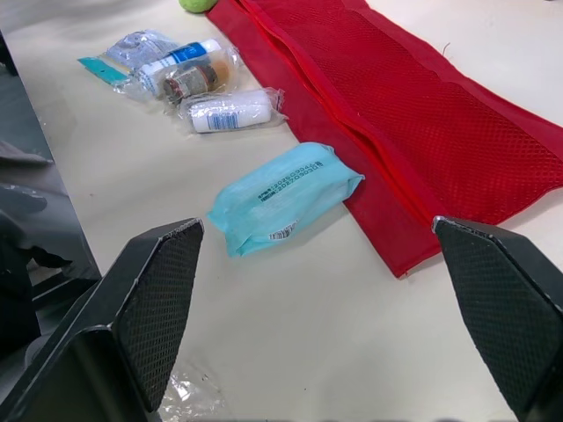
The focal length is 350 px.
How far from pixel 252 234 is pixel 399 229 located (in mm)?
91

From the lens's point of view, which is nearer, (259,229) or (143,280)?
(143,280)

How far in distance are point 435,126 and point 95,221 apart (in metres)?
0.264

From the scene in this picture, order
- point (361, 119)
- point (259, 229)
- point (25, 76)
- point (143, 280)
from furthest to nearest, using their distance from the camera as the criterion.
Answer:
point (25, 76)
point (361, 119)
point (259, 229)
point (143, 280)

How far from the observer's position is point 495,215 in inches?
8.53

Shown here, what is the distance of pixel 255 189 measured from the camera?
8.73 inches

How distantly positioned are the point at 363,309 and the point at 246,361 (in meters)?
0.068

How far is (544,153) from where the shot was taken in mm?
238

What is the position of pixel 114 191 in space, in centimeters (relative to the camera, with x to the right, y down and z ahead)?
(-12.8, -1.5, 25.9)

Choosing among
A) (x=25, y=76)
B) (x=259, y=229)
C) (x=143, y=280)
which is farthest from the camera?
(x=25, y=76)

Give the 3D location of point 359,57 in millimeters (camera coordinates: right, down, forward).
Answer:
(74, -149, 331)

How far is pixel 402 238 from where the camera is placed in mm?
210

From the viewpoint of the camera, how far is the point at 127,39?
1.307 feet

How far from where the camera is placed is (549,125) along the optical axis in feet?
0.842

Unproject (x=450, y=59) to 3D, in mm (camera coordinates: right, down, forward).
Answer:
(164, -148, 331)

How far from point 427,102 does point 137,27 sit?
1.206 ft

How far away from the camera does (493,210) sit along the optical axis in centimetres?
21.9

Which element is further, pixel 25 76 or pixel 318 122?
pixel 25 76

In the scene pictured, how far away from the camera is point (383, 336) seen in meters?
0.177

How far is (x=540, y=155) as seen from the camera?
238mm

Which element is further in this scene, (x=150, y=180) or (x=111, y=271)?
(x=150, y=180)

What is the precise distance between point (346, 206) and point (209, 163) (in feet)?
0.374

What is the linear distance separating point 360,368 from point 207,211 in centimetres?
14.0
